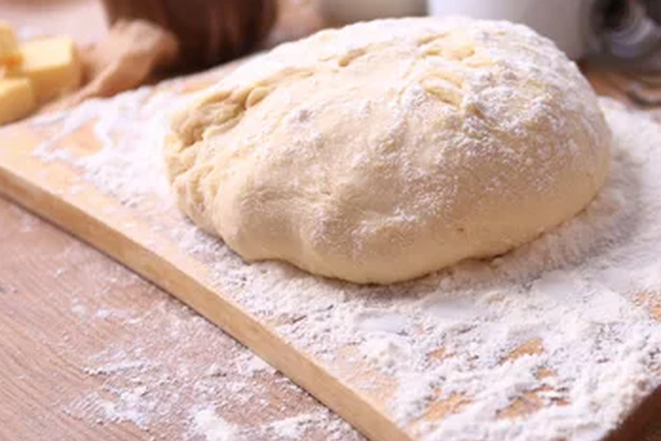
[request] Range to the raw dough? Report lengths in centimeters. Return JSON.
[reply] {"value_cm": 57.4}
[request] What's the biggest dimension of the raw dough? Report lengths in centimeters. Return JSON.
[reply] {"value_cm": 18.1}
